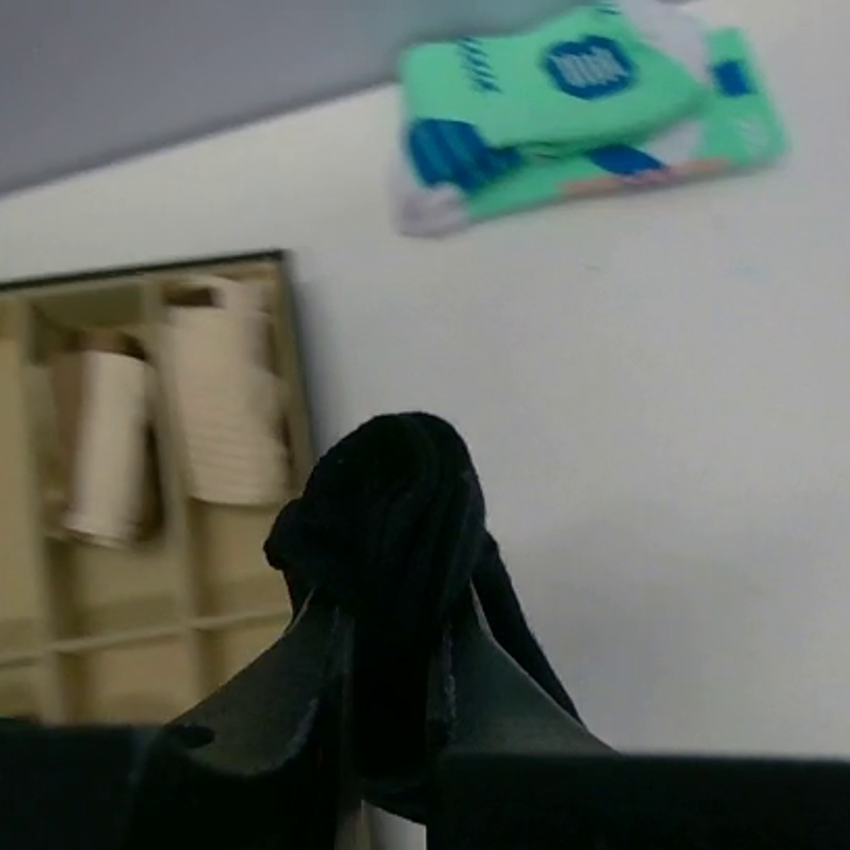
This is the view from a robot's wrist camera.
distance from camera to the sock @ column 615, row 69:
17.5in
